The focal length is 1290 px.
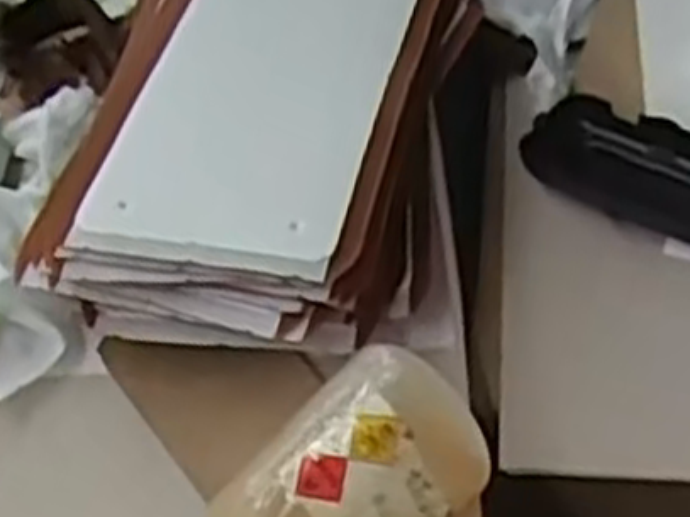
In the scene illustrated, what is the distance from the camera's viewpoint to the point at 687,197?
617mm

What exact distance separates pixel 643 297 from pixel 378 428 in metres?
0.253

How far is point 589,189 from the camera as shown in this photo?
0.632m

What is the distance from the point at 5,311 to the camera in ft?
1.821

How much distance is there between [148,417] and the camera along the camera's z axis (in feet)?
1.767

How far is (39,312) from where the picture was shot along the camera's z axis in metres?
0.553

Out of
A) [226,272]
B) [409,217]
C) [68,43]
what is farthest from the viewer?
[68,43]

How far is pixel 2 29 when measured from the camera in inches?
27.72

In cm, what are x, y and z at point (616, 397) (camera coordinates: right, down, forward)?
(14.5, 7.4, 69.3)

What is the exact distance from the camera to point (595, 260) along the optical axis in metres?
0.641

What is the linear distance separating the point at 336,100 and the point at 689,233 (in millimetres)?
190

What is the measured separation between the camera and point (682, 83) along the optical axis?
2.116ft

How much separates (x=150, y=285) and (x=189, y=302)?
0.017 meters

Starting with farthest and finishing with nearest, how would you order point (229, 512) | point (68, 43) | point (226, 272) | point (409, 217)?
point (68, 43)
point (409, 217)
point (226, 272)
point (229, 512)

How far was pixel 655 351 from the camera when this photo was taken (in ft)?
2.204

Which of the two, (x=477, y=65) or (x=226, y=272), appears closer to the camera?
(x=226, y=272)

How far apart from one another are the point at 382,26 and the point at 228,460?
0.244 m

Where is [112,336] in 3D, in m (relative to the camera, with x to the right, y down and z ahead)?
(-0.098, 0.033, 0.538)

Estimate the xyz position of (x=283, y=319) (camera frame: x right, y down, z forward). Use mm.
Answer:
(-24, 24, 510)

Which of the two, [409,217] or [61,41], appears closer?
[409,217]

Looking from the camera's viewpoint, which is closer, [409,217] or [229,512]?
[229,512]

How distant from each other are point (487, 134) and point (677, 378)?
6.47 inches

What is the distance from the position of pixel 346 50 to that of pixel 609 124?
13.7cm
